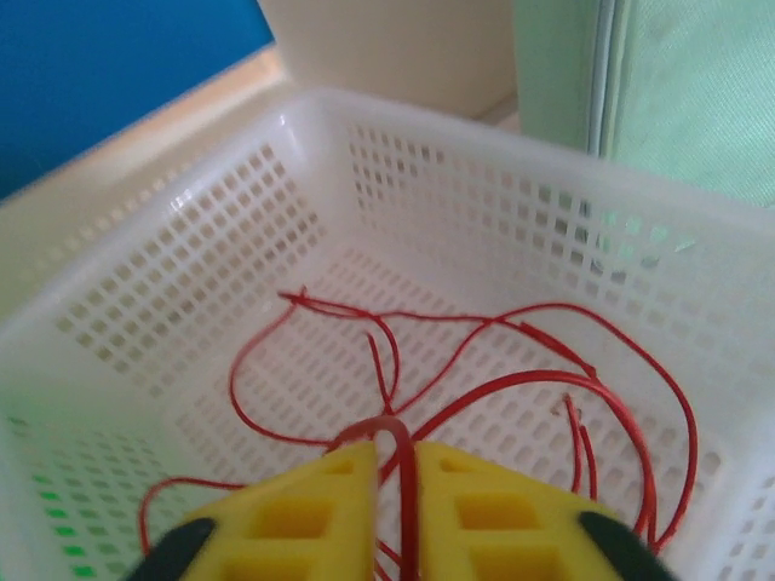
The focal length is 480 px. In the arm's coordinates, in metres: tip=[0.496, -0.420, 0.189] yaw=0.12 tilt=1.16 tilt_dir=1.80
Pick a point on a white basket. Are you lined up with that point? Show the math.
White basket: pixel (378, 205)
Where the gripper would land if lowered vertically: below the image
Gap right in the image ≈ -0.038 m
Gap up in the image ≈ 0.220 m
Image right, in the arm's axes = (cos(yaw), sin(yaw)) = (cos(0.12), sin(0.12)) = (0.993, 0.120)
Image up, in the arm's axes = (-sin(yaw), cos(yaw)) = (-0.120, 0.993)
Move = gap right · image right + gap up · image up = -0.038 · (0.993, 0.120) + 0.220 · (-0.120, 0.993) = (-0.064, 0.214) m
New position = tip + move = (0.496, -0.420) + (-0.064, 0.214) = (0.432, -0.206) m
Length of the move = √((-0.064)² + 0.214²) = 0.223 m
Lined up (within 0.02 m)? 0.223 ≥ 0.02, so no
